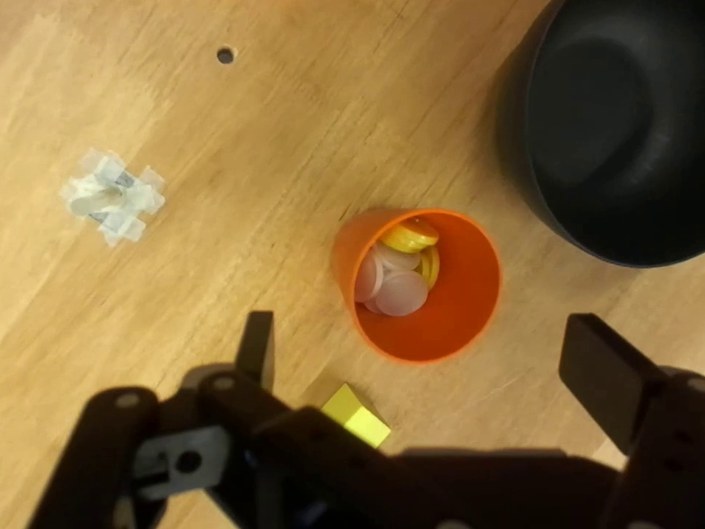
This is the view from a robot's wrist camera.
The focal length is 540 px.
Query: Which of these is closer to the viewer: the cup at (460, 301) or the bowl at (592, 110)?
Result: cup
Query: I'd like the distance from the camera to the surface at (167, 127). [mm] Roughly is fine. Digits only.
Result: 292
Query: Which of the two, the surface at (454, 419) or the surface at (398, 287), is further from the camera?
Result: surface at (454, 419)
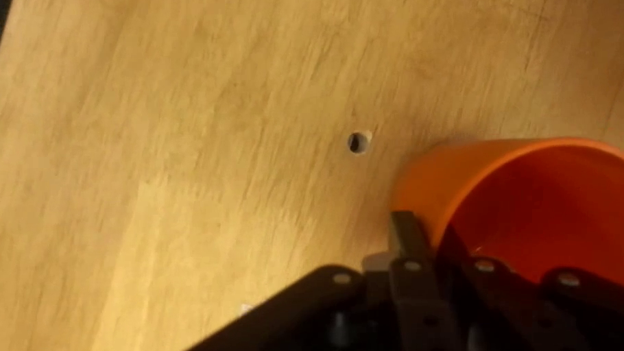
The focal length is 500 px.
Query: Which of these is closer to the viewer: the surface at (324, 236) or the cup at (560, 198)?
Result: cup at (560, 198)
Query: I'd like the distance from the camera to the surface at (399, 288). [mm] Roughly is fine. Digits only.
Result: 115
Query: Which of the two, the surface at (390, 302) or the surface at (207, 52), is further from the camera?
Result: surface at (207, 52)
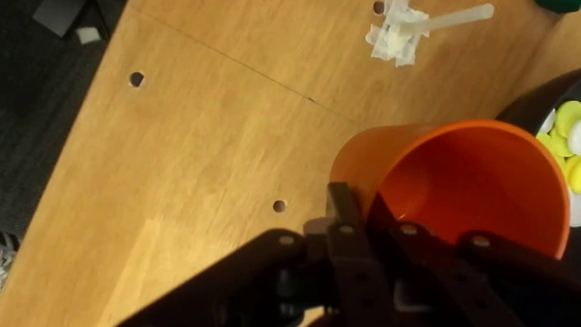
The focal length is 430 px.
Query: Which of these is closer to the viewer: the surface at (347, 270) or the surface at (478, 36)?
Result: surface at (347, 270)
Query: I'd like the distance from the camera to the surface at (260, 174). [mm] Roughly is fine. Digits only.
Result: 311
Query: Which of the two, the surface at (96, 12) or the surface at (453, 269), is further from the camera?
Result: surface at (96, 12)
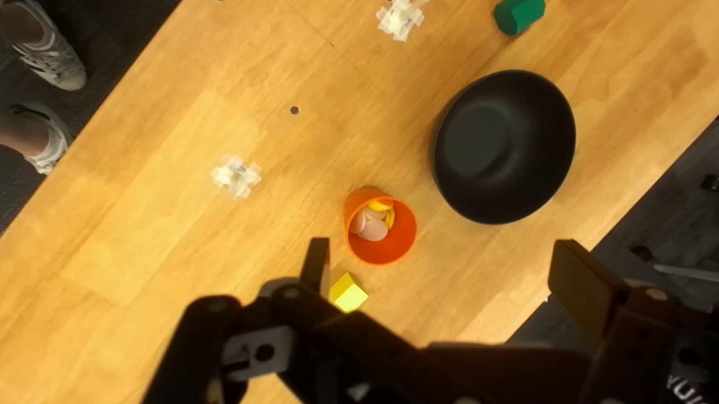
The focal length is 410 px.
Query: I'd like the distance from the camera to the black bowl at (505, 151). [mm] Roughly is fine. Digits only.
Result: 519
